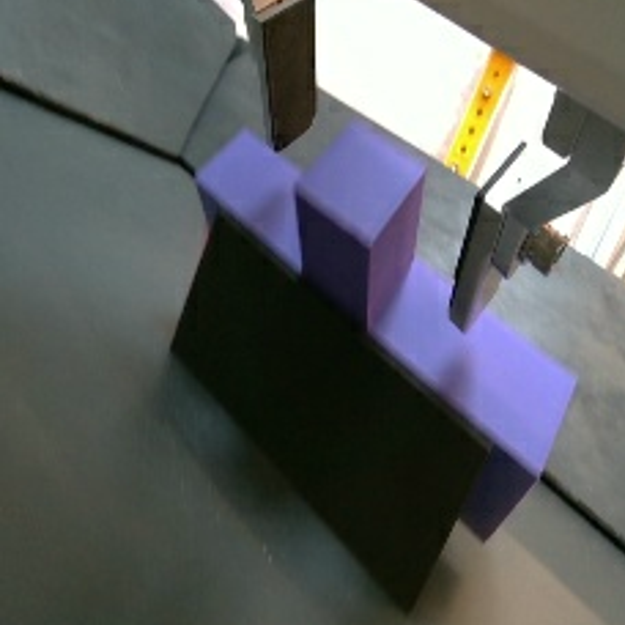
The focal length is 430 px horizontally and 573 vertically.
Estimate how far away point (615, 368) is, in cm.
37.1
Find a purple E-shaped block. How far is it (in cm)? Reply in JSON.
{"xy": [360, 206], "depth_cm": 12.7}
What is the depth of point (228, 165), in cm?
18.6
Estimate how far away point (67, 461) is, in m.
0.108
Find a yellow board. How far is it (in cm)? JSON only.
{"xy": [497, 72], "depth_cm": 53.6}
